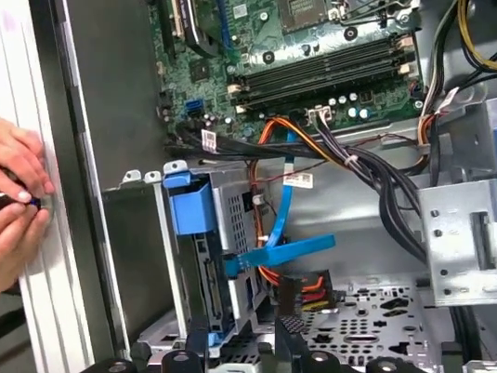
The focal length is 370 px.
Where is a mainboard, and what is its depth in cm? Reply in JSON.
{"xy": [260, 41], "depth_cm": 35.3}
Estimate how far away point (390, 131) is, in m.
0.324
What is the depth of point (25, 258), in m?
0.476
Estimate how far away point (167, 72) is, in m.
0.393
